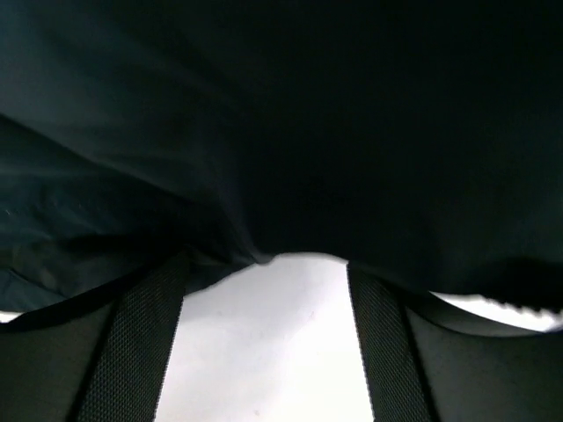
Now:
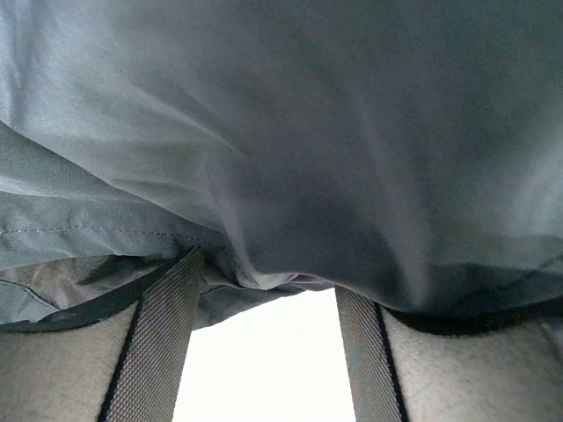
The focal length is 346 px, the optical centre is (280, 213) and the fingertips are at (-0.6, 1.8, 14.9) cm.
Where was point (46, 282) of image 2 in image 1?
[29, 263]
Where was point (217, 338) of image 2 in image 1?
[212, 301]
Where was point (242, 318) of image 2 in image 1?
[242, 276]
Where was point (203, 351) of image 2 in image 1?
[198, 314]
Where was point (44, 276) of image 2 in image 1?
[26, 257]
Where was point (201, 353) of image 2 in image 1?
[197, 317]
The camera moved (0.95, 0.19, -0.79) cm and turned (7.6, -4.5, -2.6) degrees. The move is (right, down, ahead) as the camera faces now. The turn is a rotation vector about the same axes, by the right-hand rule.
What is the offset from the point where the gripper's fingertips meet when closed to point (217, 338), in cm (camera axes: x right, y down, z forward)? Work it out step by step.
In image 1: (212, 301)
Lens distortion: small
With the camera's turn undone = (212, 301) rotated by (-7.6, 4.5, 2.6) degrees = (232, 348)
Shift in x = 232 − 217 = 15 px
Pixels from centre = 232 − 280 = -48 px
Depth = (focal length × move right − pixels from centre × move ahead) ÷ shift = (346 × 0.95 − (-48) × (-0.79)) ÷ 15 = (328.7 − 37.92) ÷ 15 = 290.78 ÷ 15 = 19.4 cm
Right of the camera = (x − centre x) × depth ÷ focal length = (217 − 280) × 19.4 ÷ 346 = -3.5 cm
Down from the camera = (y − centre y) × depth ÷ focal length = (338 − 213) × 19.4 ÷ 346 = 7.0 cm
Offset = (right, down, depth) − fingertips = (-3.5, 7.0, 19.4) − (-0.6, 1.8, 14.9) = (-2.9, 5.2, 4.5) cm
Would the fingertips close on that exact spot? no
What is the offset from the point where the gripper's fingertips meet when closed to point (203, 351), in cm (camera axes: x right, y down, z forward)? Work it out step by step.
In image 1: (198, 314)
Lens distortion: small
With the camera's turn undone = (198, 314) rotated by (-7.6, 4.5, 2.6) degrees = (217, 361)
Shift in x = 217 − 203 = 14 px
Pixels from centre = 217 − 280 = -63 px
Depth = (focal length × move right − pixels from centre × move ahead) ÷ shift = (346 × 0.95 − (-63) × (-0.79)) ÷ 14 = (328.7 − 49.77) ÷ 14 = 278.93 ÷ 14 = 19.9 cm
Right of the camera = (x − centre x) × depth ÷ focal length = (203 − 280) × 19.9 ÷ 346 = -4.4 cm
Down from the camera = (y − centre y) × depth ÷ focal length = (351 − 213) × 19.9 ÷ 346 = 7.9 cm
Offset = (right, down, depth) − fingertips = (-4.4, 7.9, 19.9) − (-0.6, 1.8, 14.9) = (-3.8, 6.1, 5.0) cm
Would the fingertips close on that exact spot? no
